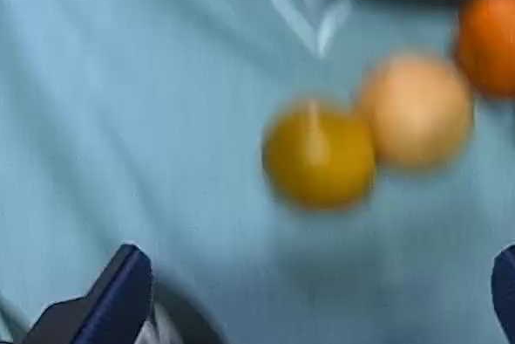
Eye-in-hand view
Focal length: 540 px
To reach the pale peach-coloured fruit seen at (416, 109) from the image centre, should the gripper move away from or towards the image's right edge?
towards

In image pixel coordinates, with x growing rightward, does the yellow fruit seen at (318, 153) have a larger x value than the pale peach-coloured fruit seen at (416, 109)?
no

